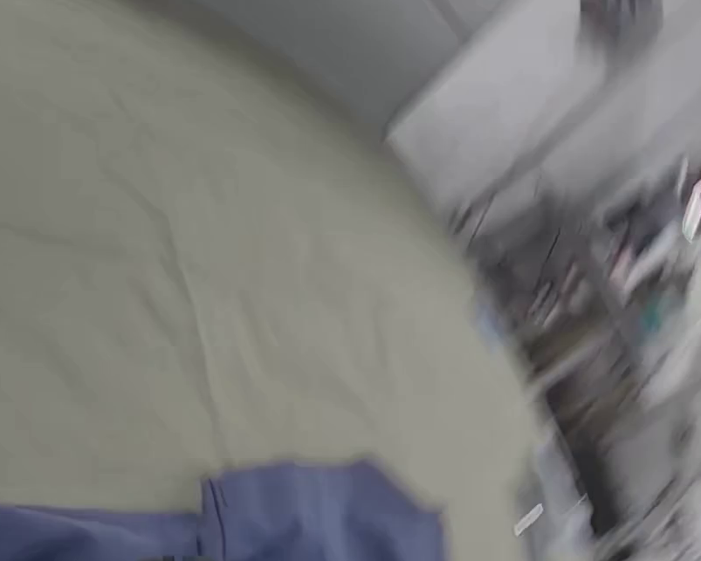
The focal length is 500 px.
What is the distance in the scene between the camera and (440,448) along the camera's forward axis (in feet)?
1.67

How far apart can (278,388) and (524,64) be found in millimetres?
2578

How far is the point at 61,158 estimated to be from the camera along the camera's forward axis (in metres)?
0.28

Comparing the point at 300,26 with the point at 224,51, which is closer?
the point at 224,51

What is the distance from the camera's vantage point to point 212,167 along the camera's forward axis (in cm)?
43.8

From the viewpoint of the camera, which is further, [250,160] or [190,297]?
[250,160]

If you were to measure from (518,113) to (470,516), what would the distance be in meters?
2.29

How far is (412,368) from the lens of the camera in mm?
552

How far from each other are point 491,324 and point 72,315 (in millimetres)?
979

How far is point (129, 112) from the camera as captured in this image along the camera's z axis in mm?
380

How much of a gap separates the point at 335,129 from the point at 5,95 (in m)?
0.73

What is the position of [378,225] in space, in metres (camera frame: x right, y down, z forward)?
(0.044, -0.082, 0.757)

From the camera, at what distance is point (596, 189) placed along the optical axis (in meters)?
2.18

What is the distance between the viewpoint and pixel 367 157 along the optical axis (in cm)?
102.8

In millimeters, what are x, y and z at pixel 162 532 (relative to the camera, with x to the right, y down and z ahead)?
(-80, 115, 193)

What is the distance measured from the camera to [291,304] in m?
0.41

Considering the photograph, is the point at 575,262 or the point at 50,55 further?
the point at 575,262

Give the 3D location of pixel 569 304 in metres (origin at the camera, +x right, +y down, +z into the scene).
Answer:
(1.349, 0.103, 2.918)

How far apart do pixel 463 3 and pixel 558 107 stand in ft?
2.86

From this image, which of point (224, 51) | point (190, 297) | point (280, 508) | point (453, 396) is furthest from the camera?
point (224, 51)

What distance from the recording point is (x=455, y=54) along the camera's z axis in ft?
6.06

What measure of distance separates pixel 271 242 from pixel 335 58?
54.48 inches

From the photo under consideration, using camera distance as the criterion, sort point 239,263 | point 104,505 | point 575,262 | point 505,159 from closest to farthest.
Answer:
point 104,505
point 239,263
point 575,262
point 505,159
